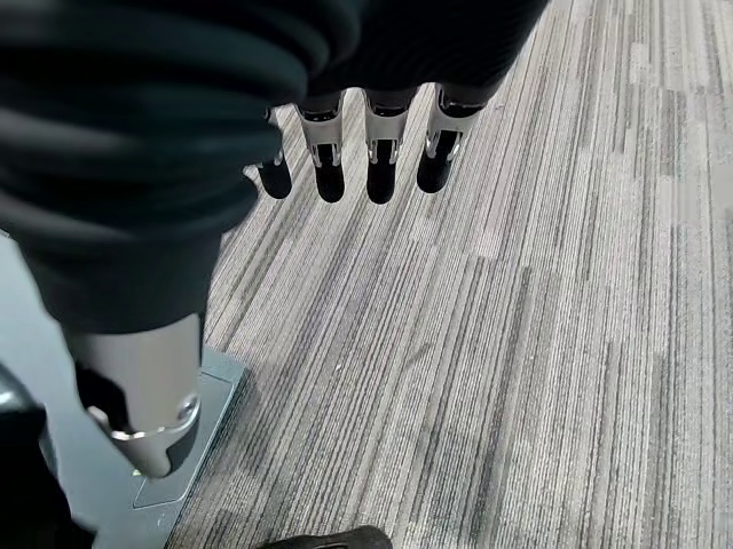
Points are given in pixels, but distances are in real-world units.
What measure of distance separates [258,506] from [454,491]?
0.222 metres

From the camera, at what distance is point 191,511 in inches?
16.40

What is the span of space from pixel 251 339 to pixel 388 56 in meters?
0.467

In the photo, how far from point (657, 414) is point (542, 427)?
0.139m

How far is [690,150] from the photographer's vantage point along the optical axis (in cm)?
59.2

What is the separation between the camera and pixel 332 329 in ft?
1.645

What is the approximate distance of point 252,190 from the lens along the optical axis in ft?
0.209

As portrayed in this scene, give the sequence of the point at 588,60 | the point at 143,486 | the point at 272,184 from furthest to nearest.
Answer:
1. the point at 588,60
2. the point at 143,486
3. the point at 272,184

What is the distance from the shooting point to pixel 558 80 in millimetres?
700

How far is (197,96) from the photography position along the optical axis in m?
0.047

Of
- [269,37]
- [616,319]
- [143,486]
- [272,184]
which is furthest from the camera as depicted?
[616,319]

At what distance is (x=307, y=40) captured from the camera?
0.055 m

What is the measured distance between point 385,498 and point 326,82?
430mm

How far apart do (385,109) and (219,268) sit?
0.485 m

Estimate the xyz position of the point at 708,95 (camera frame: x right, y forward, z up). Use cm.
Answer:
(65.0, 63.7, 35.5)

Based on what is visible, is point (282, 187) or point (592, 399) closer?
point (282, 187)

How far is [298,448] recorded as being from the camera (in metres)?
0.437

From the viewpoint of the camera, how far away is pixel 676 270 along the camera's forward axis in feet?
1.657

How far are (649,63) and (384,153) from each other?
866 mm

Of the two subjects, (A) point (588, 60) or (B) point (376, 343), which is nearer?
(B) point (376, 343)

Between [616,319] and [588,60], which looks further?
[588,60]

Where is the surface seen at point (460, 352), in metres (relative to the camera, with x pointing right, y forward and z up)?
(0.149, 0.477, -0.081)

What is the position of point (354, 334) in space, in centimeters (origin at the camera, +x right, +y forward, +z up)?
(0.8, 49.5, -5.9)
